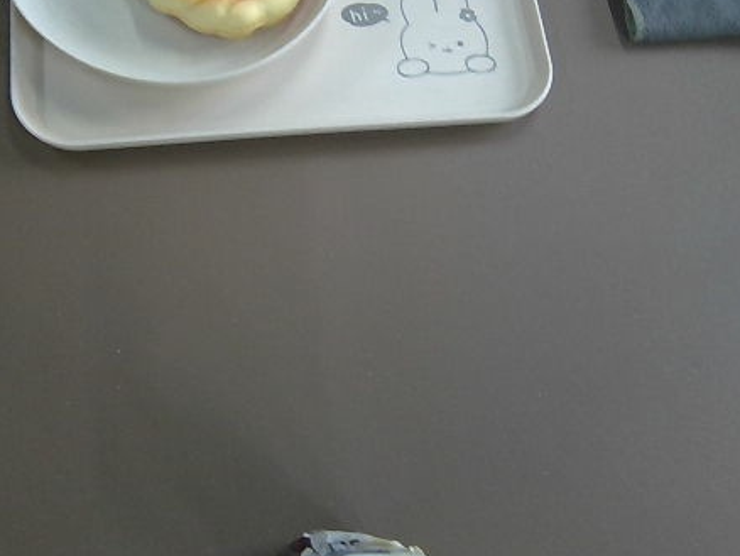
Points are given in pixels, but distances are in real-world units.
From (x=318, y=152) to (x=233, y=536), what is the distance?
8.14 inches

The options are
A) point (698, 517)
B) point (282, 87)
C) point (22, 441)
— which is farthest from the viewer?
point (282, 87)

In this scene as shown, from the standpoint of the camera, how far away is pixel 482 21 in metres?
0.478

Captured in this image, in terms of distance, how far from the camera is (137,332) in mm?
398

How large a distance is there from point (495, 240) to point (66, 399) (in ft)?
0.789

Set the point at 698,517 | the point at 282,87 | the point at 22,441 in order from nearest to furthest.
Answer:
the point at 22,441 < the point at 698,517 < the point at 282,87

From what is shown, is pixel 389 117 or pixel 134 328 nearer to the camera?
pixel 134 328

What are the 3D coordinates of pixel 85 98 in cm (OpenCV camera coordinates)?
(-15.9, -10.0, 42.7)

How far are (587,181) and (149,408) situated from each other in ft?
0.893

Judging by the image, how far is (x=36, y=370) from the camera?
385mm

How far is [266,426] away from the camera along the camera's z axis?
0.394 metres

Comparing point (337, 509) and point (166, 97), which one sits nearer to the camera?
point (337, 509)

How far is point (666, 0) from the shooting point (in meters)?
0.491

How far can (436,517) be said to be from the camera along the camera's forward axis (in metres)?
0.394

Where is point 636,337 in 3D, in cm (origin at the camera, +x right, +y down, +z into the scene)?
(14.3, 3.2, 43.6)

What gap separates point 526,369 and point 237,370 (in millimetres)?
151

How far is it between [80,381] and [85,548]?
7.8 cm

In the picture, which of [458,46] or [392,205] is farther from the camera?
[458,46]

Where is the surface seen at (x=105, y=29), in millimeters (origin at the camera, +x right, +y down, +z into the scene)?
(-151, -142, 436)

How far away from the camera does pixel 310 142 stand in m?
0.441

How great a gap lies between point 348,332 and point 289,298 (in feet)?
0.118

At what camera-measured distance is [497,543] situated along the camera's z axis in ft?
1.296

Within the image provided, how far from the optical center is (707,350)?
439 mm
